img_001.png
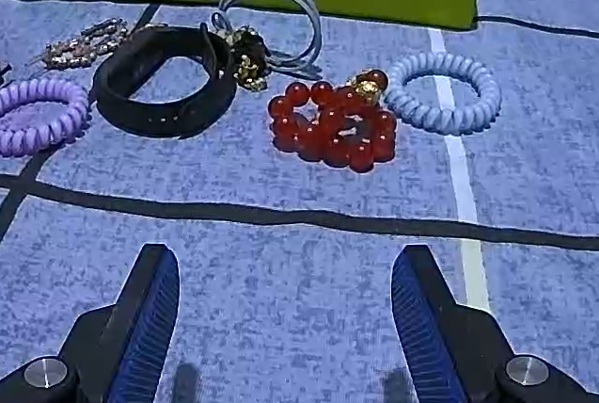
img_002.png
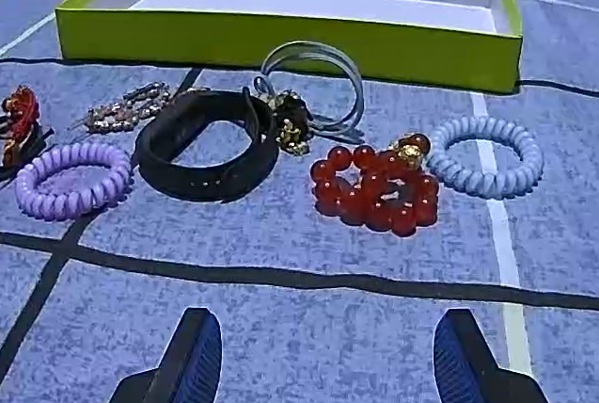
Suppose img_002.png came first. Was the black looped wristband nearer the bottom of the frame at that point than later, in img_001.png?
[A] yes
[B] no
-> [A]
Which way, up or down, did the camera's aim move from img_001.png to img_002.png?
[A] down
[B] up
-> [B]
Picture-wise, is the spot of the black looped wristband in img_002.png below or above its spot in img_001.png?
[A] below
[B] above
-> [A]
